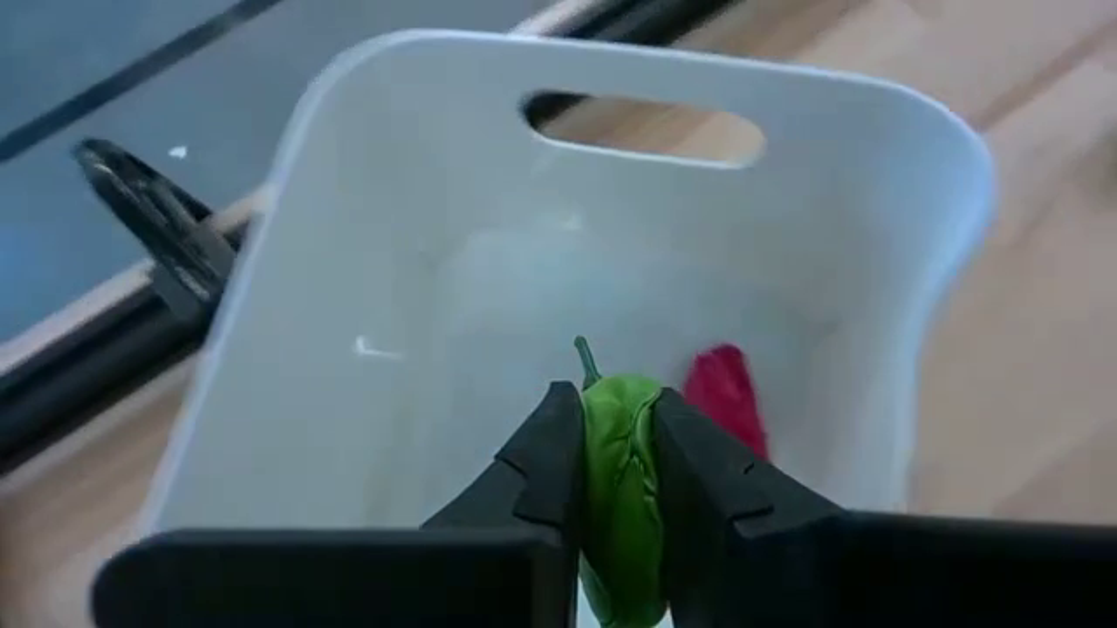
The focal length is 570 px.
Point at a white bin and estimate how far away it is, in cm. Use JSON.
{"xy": [466, 241], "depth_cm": 19.0}
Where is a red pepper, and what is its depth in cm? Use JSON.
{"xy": [719, 391], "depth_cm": 15.7}
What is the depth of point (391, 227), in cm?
16.1
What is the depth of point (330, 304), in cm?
13.7
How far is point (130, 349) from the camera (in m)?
0.176
